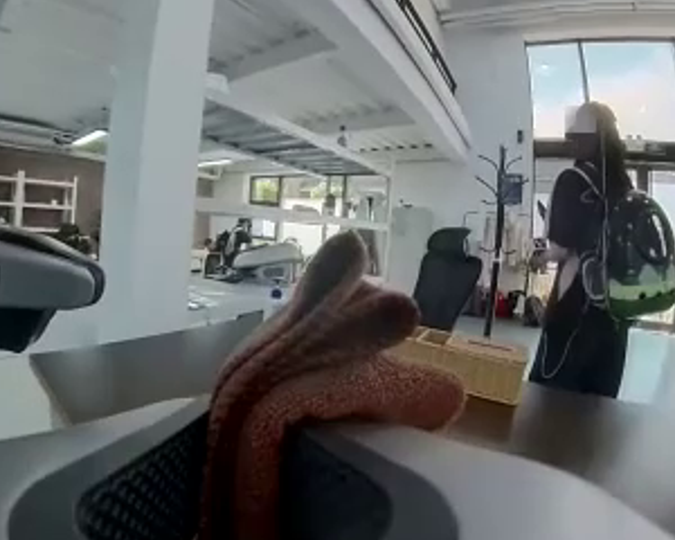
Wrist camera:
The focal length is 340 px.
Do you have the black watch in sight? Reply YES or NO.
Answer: NO
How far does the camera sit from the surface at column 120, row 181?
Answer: 0.90 metres
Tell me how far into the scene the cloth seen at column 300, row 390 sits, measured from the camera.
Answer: 0.09 metres
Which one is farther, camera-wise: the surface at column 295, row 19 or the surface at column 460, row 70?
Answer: The surface at column 460, row 70
